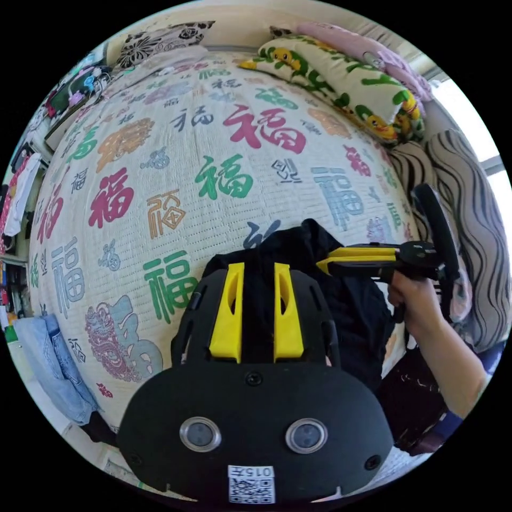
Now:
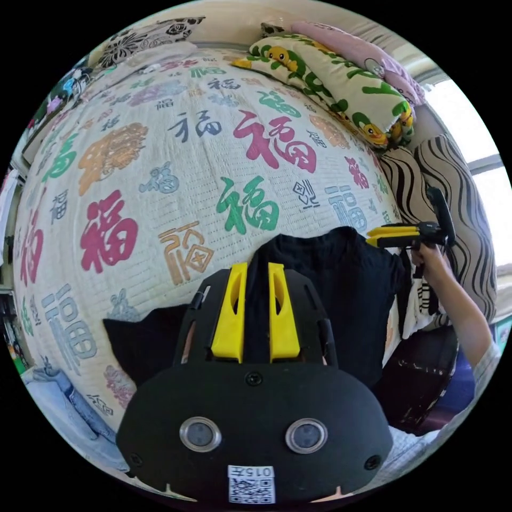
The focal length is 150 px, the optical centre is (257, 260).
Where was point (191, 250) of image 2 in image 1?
[168, 211]
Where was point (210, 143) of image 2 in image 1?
[200, 130]
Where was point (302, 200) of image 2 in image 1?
[281, 175]
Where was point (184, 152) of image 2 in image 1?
[178, 139]
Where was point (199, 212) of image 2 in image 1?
[180, 182]
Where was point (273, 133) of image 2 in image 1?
[262, 121]
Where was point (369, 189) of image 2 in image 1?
[371, 178]
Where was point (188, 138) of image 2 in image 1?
[183, 128]
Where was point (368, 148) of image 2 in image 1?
[377, 143]
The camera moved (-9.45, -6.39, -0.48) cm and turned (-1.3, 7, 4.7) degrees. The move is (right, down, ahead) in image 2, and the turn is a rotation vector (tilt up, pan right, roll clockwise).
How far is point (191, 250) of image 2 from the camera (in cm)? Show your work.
Same point in image 1: (168, 211)
Lens distortion: too large to triangulate
Depth ≈ 21.5 cm
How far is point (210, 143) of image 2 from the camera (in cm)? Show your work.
Same point in image 1: (200, 130)
Lens distortion: too large to triangulate
Depth ≈ 24.1 cm
